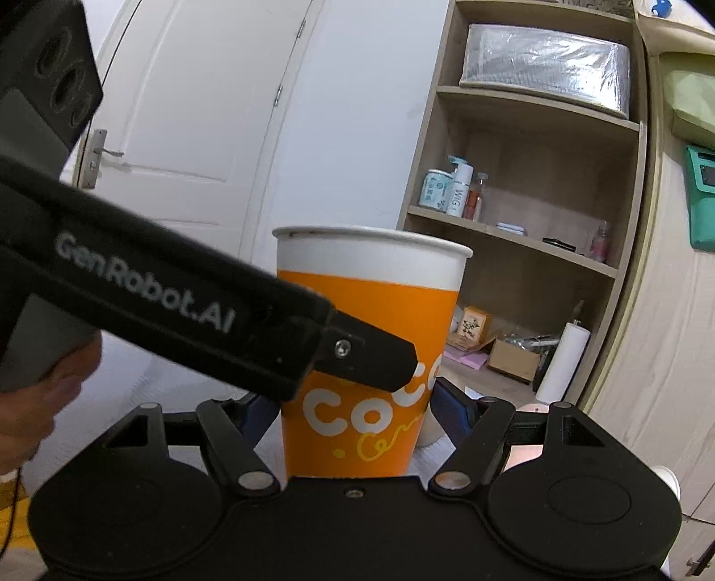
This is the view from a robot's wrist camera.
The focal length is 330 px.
[request] Please report the distance between the lens and the white door at (178, 111). Answer in inches. Format: JSON
[reply] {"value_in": 37.0}
[request] Estimate depth: the spot at (79, 406). Answer in inches. Format: JSON
[reply] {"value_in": 7.6}
[request] Estimate the distance between the camera and the spot at (180, 72). Answer in inches. Format: JSON
[reply] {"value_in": 34.1}
[request] Between the spot at (223, 127) and the spot at (541, 397), what's closest to the camera? Format: JSON
[reply] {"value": "spot at (541, 397)"}
